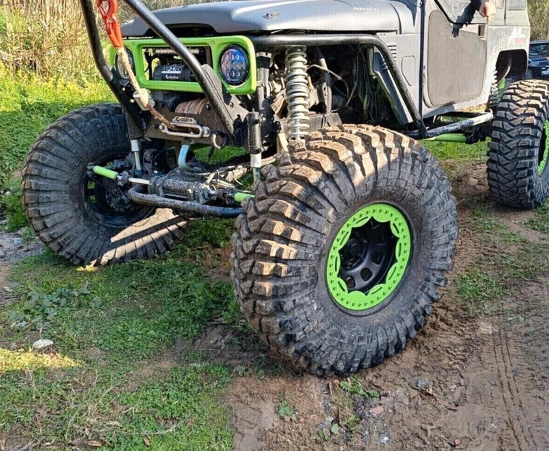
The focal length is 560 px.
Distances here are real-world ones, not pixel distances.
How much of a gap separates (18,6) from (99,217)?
4295mm

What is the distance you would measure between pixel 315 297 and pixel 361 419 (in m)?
0.59

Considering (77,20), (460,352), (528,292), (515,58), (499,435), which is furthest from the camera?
(77,20)

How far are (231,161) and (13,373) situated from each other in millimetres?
1729

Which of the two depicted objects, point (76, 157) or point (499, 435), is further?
point (76, 157)

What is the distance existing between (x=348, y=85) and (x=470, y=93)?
1333 millimetres

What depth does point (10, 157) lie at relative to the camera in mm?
5718

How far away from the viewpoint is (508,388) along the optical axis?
2.72 metres

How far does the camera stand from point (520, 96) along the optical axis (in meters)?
4.88

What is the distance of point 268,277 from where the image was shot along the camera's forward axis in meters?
2.53

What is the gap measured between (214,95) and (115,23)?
573mm

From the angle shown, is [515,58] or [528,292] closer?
[528,292]

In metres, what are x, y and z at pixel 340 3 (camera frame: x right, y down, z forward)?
(0.37, -1.25, 3.09)

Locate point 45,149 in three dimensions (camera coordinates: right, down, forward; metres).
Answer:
(-1.54, -0.51, 3.78)

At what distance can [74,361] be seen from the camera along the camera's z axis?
296 centimetres

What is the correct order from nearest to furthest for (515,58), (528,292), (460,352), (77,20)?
(460,352) → (528,292) → (515,58) → (77,20)

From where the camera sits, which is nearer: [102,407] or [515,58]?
[102,407]

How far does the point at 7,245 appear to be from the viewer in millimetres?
4723

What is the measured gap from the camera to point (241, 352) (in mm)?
3032

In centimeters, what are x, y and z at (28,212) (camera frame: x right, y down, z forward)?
(-167, -9, 383)

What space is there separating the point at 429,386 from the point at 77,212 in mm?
2609

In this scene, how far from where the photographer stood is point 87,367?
9.52ft

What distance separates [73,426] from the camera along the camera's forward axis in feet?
8.10
